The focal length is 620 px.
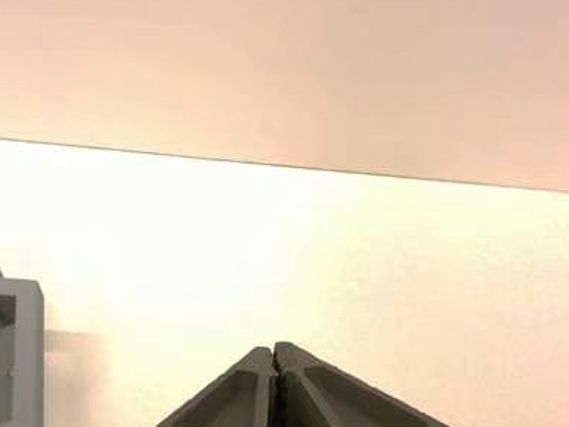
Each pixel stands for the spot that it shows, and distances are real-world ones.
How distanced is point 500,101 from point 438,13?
10.7cm

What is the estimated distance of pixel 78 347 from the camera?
1.607ft

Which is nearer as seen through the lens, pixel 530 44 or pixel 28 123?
pixel 530 44

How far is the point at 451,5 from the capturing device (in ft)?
1.70

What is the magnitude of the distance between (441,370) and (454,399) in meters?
0.03

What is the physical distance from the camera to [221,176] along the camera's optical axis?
0.64 m

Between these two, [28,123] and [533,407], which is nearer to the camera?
[533,407]

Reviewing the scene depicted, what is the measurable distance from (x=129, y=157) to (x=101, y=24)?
0.15m

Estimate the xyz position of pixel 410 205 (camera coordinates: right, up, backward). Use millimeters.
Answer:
(121, 7, -620)

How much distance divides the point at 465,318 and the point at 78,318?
0.33 m

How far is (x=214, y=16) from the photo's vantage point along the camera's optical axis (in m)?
0.54

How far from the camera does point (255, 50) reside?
22.05 inches

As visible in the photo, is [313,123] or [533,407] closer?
[533,407]

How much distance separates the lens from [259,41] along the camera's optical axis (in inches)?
21.80

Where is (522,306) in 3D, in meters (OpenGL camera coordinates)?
(0.202, -0.080, -0.542)

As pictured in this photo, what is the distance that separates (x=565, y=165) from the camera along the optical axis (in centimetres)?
62.5

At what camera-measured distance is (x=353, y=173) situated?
649mm

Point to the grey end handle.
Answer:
(5, 392)
